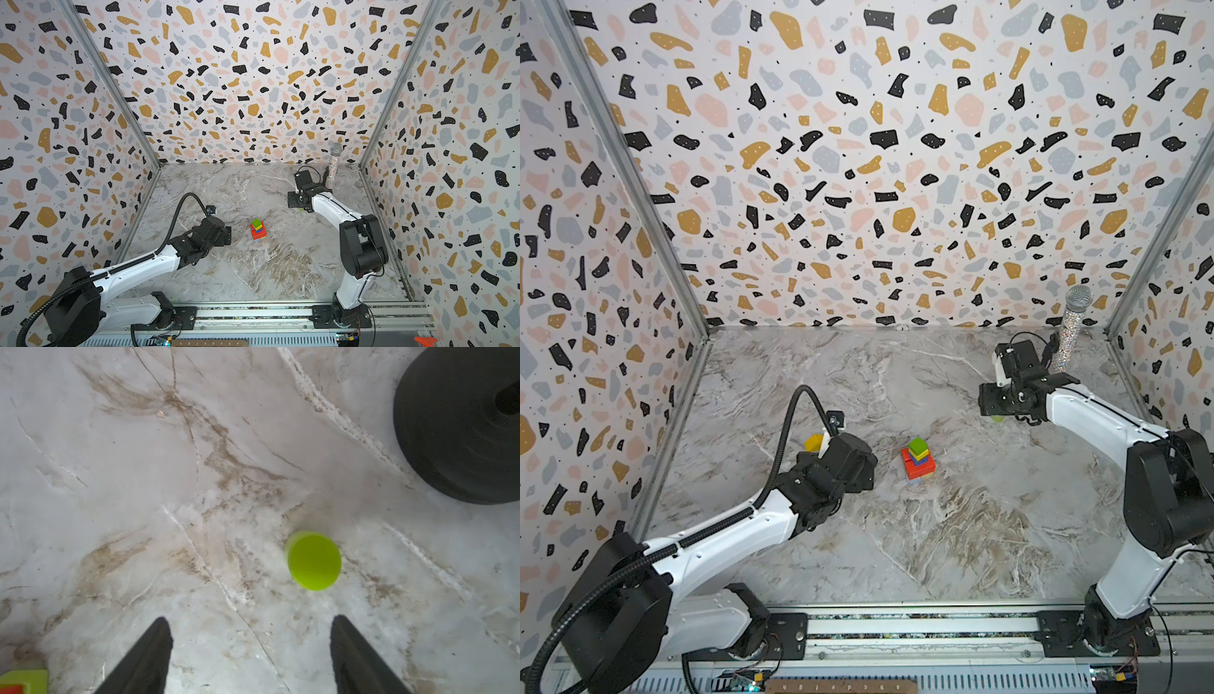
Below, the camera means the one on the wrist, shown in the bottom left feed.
Operator: Measure how far the black round stand @ [487, 421] sits above or below the gripper's centerline in the wrist view. Tell me briefly.
Robot: Roughly 4.6 cm up.
Operator: How far should I advance the hand so its fingertips are level with the lime green cylinder @ [314, 561]? Tell me briefly.
Robot: Still 4.9 cm.
Operator: How far left or right of the fingertips is the lime green cylinder @ [314, 561]? Tell me briefly.
Robot: 3.7 cm to the right or so.
